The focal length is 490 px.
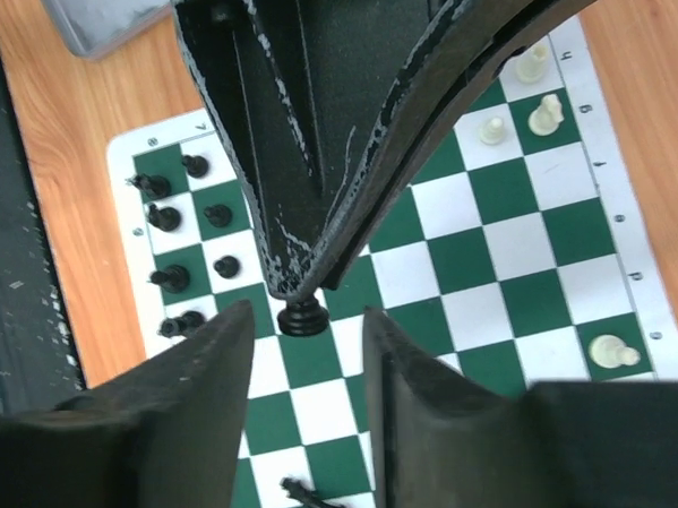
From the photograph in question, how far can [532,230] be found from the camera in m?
0.31

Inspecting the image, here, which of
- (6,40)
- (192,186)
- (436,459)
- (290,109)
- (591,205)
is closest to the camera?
(436,459)

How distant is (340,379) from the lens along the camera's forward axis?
0.32m

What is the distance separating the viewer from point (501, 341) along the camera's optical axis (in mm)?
307

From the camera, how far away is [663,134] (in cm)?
30.7

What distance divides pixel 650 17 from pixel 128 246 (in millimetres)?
379

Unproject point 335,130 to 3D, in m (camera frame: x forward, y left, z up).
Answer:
(0.108, 0.001, 0.027)

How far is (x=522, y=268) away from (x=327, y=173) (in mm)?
231

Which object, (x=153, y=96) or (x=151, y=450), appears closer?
(x=151, y=450)

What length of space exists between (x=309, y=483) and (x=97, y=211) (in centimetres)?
24.1

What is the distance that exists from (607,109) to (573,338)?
0.15m

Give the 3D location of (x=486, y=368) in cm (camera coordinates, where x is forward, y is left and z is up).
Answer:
(30.7, -9.2, -7.2)

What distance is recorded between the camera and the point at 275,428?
0.32 metres

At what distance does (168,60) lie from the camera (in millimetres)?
350

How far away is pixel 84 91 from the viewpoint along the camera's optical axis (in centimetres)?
35.7

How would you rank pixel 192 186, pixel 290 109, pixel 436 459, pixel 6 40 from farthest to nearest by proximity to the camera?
pixel 6 40
pixel 192 186
pixel 290 109
pixel 436 459

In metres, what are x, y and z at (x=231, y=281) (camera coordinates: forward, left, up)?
(0.331, 0.074, -0.019)

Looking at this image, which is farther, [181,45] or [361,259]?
[361,259]

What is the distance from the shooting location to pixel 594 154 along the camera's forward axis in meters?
0.31

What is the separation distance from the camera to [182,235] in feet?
1.11

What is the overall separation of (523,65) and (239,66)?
10.07 inches

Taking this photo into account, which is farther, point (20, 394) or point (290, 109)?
point (20, 394)

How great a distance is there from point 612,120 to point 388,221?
0.15 metres
